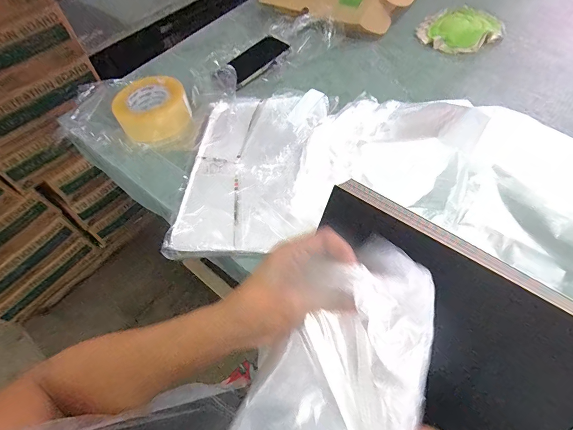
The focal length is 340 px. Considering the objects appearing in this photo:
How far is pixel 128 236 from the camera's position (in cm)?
155.2

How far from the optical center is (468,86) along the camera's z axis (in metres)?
0.645

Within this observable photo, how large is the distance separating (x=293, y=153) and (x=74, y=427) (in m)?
0.424

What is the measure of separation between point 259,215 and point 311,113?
23.3 centimetres

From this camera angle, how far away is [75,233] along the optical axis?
1.321 meters

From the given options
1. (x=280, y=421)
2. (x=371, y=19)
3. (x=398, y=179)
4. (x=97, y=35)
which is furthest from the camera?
(x=97, y=35)

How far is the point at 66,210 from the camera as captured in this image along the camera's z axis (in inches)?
49.60

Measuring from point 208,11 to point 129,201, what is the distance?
843 mm

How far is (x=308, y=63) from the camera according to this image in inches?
27.47

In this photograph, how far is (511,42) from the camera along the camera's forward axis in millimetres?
715

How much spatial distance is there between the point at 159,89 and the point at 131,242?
3.637 ft

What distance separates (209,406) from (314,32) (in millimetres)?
710

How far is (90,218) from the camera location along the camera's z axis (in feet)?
4.354

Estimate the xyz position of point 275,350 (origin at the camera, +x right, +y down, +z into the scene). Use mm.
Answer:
(-9, 111, 270)

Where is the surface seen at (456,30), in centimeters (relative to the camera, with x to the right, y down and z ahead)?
(37.0, -40.0, 74.4)

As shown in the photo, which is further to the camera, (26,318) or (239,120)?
(26,318)

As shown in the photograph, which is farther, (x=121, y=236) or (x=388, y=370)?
(x=121, y=236)

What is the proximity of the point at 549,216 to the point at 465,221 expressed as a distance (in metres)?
0.078

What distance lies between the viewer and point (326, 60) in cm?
70.2

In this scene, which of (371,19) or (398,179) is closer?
(398,179)

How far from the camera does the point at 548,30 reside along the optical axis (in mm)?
743

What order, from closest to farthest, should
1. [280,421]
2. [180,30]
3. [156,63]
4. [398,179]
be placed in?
[280,421] < [398,179] < [156,63] < [180,30]

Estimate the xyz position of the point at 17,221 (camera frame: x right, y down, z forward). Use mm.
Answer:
(-920, 22, 1138)
